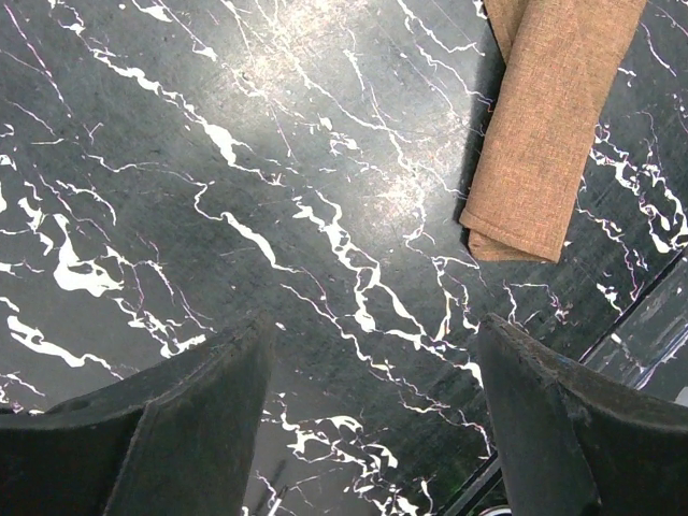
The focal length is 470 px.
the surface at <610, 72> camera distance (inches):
12.7
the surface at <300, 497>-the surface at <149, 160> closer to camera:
surface at <149, 160>
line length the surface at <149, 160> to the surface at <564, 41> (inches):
10.9
